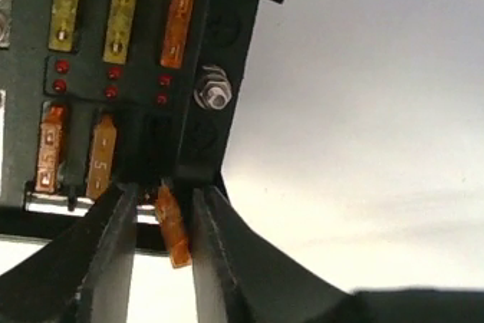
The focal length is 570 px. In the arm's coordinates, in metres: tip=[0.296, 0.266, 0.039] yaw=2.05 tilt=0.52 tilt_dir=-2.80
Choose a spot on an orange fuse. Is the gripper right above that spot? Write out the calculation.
Orange fuse: pixel (174, 233)
Going straight down, the gripper lands at: (152, 196)
Offset right in the picture ≈ 0.006 m
Offset up in the picture ≈ -0.008 m
Picture right, in the arm's axes = (cos(yaw), sin(yaw)) = (cos(2.05), sin(2.05)) = (-0.461, 0.887)
Picture up, in the arm's axes = (-sin(yaw), cos(yaw)) = (-0.887, -0.461)
Move = offset right · picture right + offset up · picture up = 0.006 · (-0.461, 0.887) + (-0.008) · (-0.887, -0.461) = (0.004, 0.009) m
New position = tip + move = (0.296, 0.266) + (0.004, 0.009) = (0.300, 0.275) m
Distance to move = √(0.004² + 0.009²) = 0.010 m
Lined up (within 0.02 m)? 0.010 < 0.02, so yes
